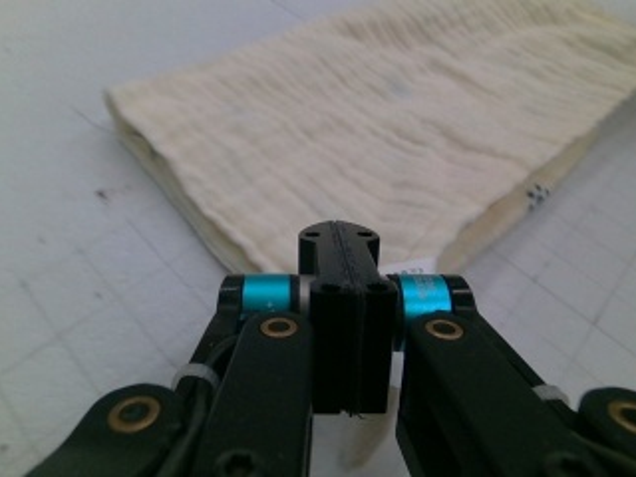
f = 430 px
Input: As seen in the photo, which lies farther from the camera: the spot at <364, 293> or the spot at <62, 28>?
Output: spot at <62, 28>
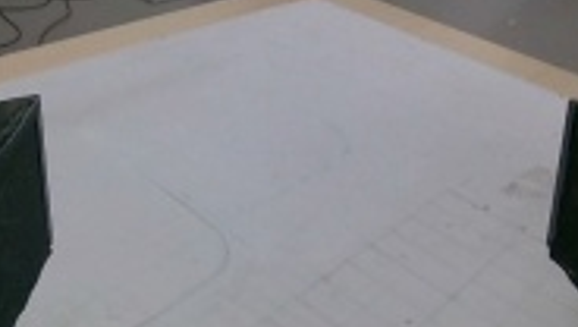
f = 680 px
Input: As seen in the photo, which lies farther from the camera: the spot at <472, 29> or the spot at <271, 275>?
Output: spot at <472, 29>
